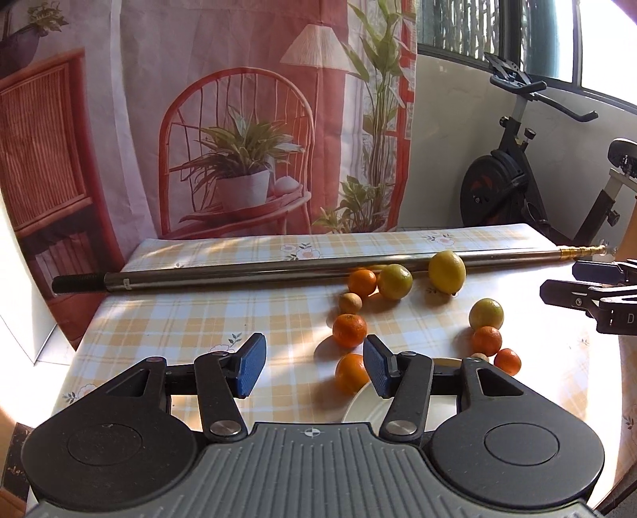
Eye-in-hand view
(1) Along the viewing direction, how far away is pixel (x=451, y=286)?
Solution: 380 millimeters
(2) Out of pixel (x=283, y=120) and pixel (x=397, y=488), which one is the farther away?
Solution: pixel (x=283, y=120)
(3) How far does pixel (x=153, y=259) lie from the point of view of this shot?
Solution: 468 millimeters
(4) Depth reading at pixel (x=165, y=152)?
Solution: 505 millimeters
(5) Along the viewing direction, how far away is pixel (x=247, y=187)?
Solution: 666 millimeters
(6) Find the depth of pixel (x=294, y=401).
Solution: 264 millimeters
